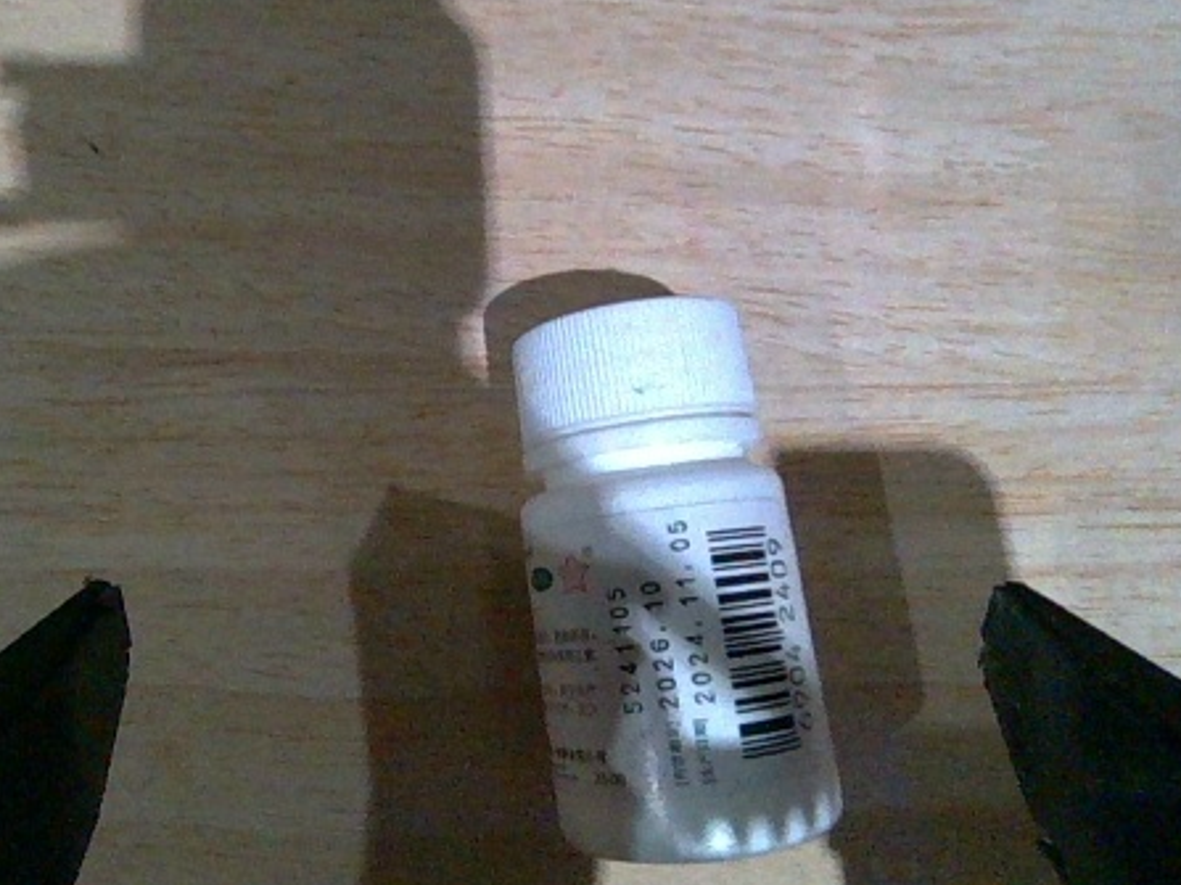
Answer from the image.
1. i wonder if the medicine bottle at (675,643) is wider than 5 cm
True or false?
false
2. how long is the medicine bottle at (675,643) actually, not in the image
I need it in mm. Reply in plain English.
Physically, the medicine bottle at (675,643) is about 56 mm in length.
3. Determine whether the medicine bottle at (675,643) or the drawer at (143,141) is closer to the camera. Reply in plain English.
Between the medicine bottle at (675,643) and the drawer at (143,141), the one closer to the camera is the medicine bottle.
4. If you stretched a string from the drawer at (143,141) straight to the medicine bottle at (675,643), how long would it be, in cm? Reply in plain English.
Measured in 3D, the distance from the drawer at (143,141) to the medicine bottle at (675,643) is 9.5 cm.
